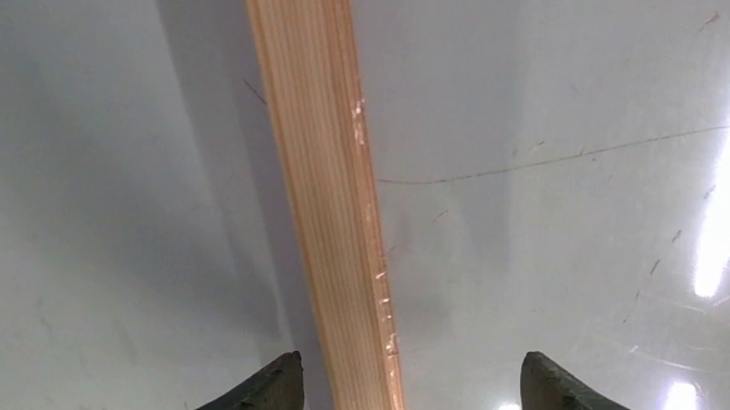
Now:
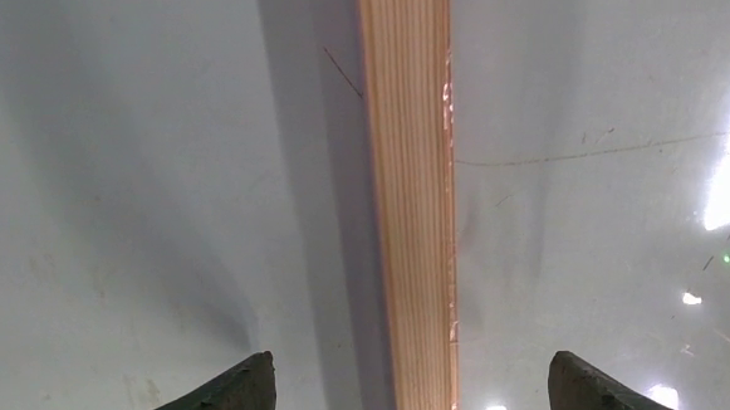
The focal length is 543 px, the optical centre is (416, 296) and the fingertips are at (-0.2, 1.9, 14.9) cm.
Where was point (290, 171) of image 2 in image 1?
[218, 200]
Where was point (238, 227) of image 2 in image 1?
[174, 256]
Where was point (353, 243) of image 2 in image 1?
[285, 265]
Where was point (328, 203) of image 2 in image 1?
[257, 228]
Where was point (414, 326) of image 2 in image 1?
[345, 342]
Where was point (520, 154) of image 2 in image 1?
[452, 170]
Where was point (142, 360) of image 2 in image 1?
[96, 390]
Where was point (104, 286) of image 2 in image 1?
[51, 319]
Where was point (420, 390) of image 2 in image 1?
[358, 405]
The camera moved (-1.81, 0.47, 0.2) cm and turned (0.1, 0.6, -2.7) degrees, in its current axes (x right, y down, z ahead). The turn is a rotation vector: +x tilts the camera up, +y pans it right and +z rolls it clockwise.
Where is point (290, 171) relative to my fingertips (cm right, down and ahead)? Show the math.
Match in image 1: (218, 200)
Lens distortion: small
Corrected for the turn = (218, 200) rotated by (-0.1, -0.6, 2.7) degrees = (216, 191)
Disparity in x = 216 - 290 = -74 px
Pixels from centre = 216 - 416 = -200 px
Depth = (focal length * move right - pixels from centre * move ahead) / disparity = (543 * (-1.81) - (-200) * 0.2) / (-74) = (-982.83 - (-40)) / (-74) = -942.83 / (-74) = 12.7 cm
Right of the camera = (x - centre x) * depth / focal length = (290 - 416) * 12.7 / 543 = -2.9 cm
Down from the camera = (y - centre y) * depth / focal length = (171 - 296) * 12.7 / 543 = -2.9 cm
Offset = (right, down, depth) - fingertips = (-2.9, -2.9, 12.7) - (-0.2, 1.9, 14.9) = (-2.7, -4.8, -2.2) cm
Would the fingertips close on that exact spot? no
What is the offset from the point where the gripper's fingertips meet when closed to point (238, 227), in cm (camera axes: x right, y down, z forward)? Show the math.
Match in image 1: (174, 256)
Lens distortion: small
Corrected for the turn = (174, 256) rotated by (-0.1, -0.6, 2.7) degrees = (169, 245)
Disparity in x = 169 - 238 = -69 px
Pixels from centre = 169 - 416 = -247 px
Depth = (focal length * move right - pixels from centre * move ahead) / disparity = (543 * (-1.81) - (-247) * 0.2) / (-69) = (-982.83 - (-49.4)) / (-69) = -933.43 / (-69) = 13.5 cm
Right of the camera = (x - centre x) * depth / focal length = (238 - 416) * 13.5 / 543 = -4.4 cm
Down from the camera = (y - centre y) * depth / focal length = (227 - 296) * 13.5 / 543 = -1.7 cm
Offset = (right, down, depth) - fingertips = (-4.4, -1.7, 13.5) - (-0.2, 1.9, 14.9) = (-4.2, -3.6, -1.4) cm
Would the fingertips close on that exact spot? no
